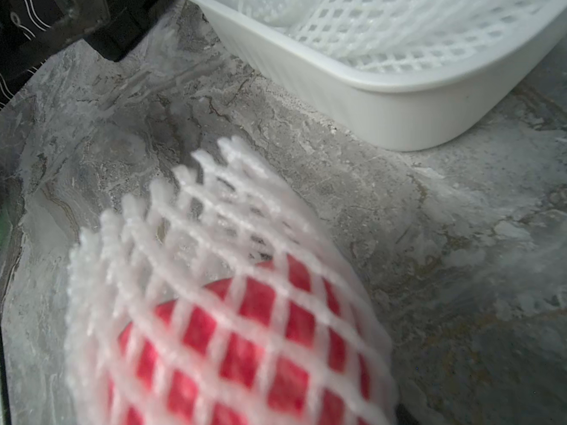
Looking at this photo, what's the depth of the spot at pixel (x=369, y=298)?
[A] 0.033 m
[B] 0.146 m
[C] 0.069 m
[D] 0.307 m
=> [B] 0.146 m
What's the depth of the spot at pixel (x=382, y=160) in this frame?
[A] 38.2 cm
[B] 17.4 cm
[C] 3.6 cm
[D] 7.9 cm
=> [B] 17.4 cm
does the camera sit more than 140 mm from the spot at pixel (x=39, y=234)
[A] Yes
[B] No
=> [A] Yes
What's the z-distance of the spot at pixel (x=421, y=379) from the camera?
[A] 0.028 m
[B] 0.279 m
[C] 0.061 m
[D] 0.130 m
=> [D] 0.130 m
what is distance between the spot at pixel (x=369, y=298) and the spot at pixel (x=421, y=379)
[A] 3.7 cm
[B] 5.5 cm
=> [A] 3.7 cm
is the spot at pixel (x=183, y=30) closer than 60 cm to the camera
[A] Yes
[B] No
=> [A] Yes
